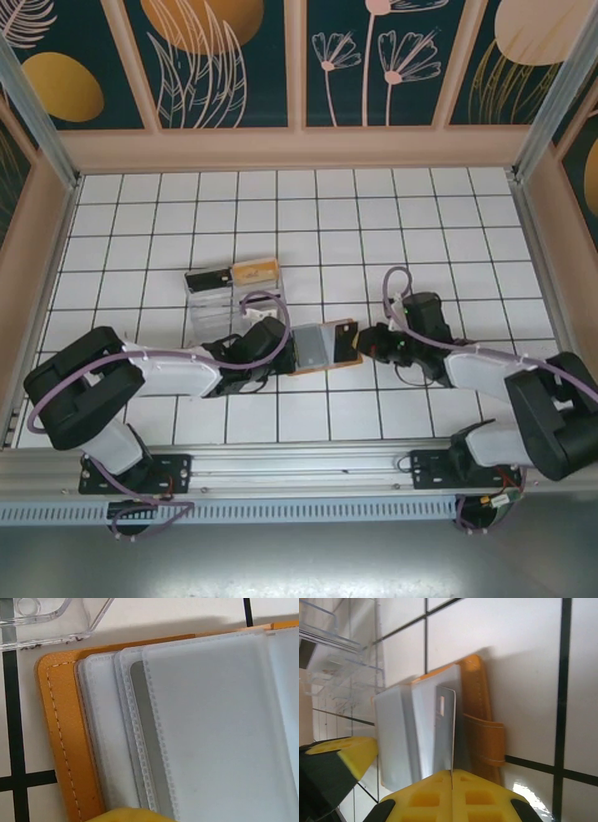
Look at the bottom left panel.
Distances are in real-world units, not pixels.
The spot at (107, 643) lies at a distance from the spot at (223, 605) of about fifty-seven millimetres.
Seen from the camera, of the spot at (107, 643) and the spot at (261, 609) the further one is the spot at (261, 609).
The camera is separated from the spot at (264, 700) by one hundred twenty-two millimetres.
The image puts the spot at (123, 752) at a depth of ninety-four millimetres.
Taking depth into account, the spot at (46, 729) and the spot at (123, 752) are twenty-four millimetres apart.
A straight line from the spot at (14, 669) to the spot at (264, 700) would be eighty-eight millimetres long.
